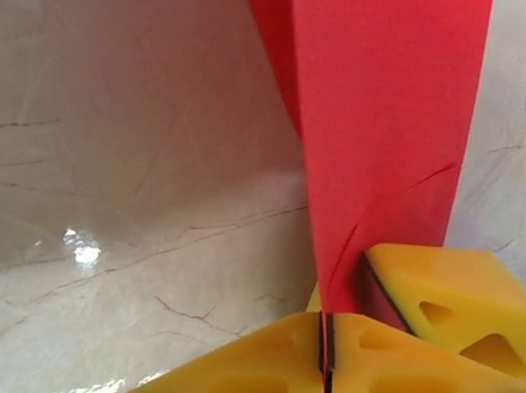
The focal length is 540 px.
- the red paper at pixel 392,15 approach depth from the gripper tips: 47 millimeters.
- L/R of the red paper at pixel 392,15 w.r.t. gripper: Right.
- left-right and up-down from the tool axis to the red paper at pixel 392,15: Right: 14 millimeters / up: 46 millimeters.
